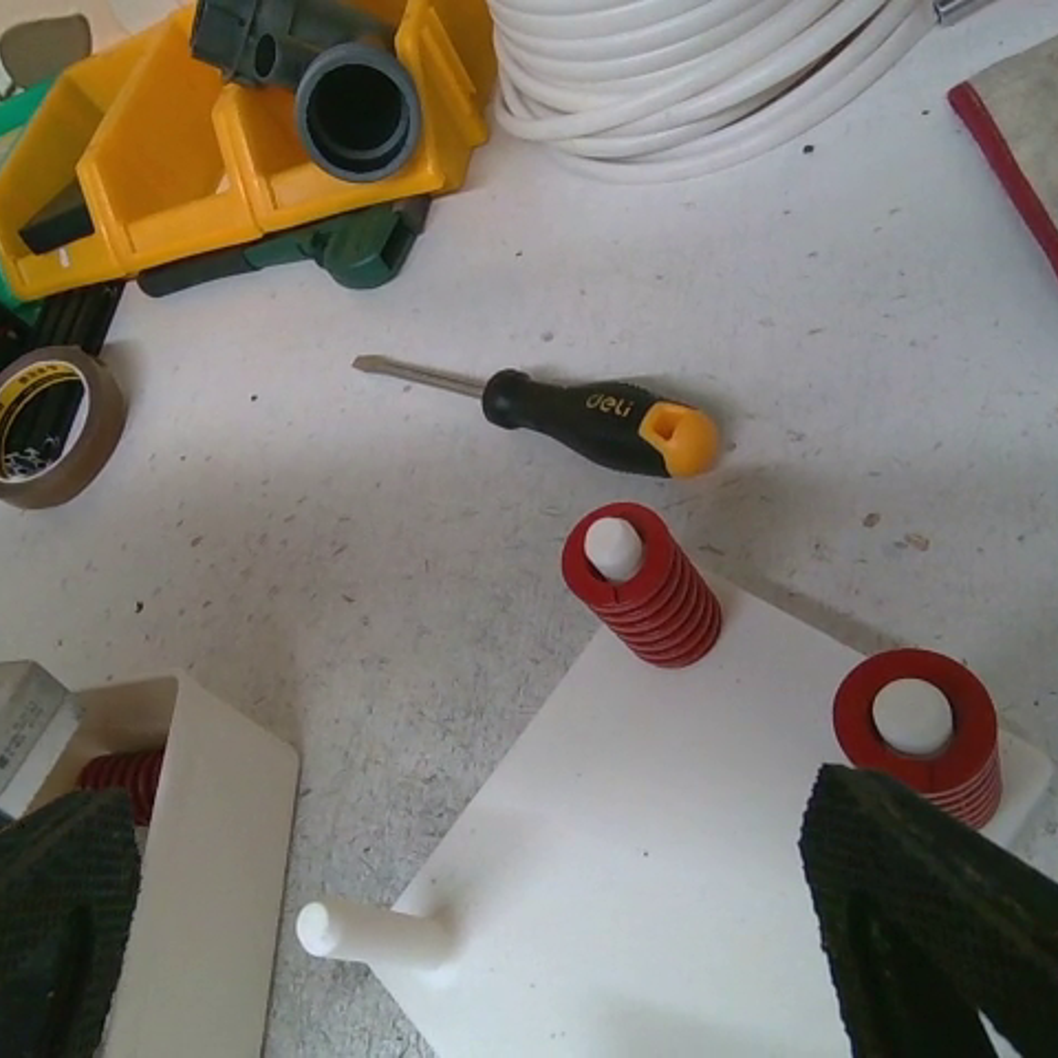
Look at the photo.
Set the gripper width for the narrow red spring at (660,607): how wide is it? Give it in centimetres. around 2.8 centimetres
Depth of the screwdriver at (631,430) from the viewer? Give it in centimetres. around 28.9 centimetres
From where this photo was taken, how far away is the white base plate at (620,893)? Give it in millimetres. around 240 millimetres
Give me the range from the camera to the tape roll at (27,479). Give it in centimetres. around 48.7 centimetres
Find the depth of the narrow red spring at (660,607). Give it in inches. around 8.8 inches
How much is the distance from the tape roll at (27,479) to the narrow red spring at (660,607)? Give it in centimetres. around 39.8 centimetres
